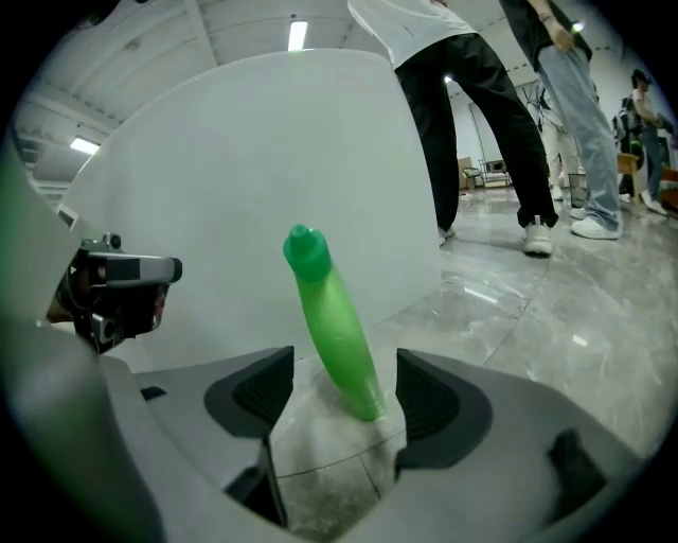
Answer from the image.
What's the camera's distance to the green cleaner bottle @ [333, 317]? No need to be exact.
4 inches
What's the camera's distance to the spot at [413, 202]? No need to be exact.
11 inches
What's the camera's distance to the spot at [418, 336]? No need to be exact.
10 inches
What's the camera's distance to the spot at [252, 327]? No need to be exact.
10 inches
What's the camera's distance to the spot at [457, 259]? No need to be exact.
19 inches
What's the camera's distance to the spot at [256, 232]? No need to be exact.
8 inches
